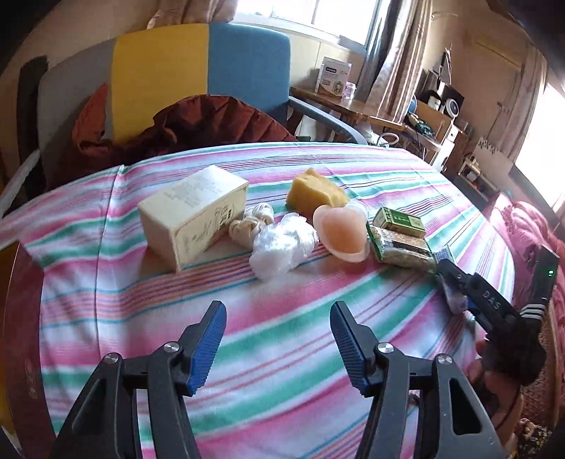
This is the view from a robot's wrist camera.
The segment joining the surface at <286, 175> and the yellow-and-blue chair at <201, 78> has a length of 65.8 cm.
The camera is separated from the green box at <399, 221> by 24.6 cm.
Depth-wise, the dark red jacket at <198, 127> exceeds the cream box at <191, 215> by 28.5 cm.
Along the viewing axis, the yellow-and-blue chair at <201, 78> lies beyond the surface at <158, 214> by 44.5 cm.
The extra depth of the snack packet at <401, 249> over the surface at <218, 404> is 10.6 cm.
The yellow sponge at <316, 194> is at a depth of 24.5 cm.
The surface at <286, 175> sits 31.7 cm from the camera.
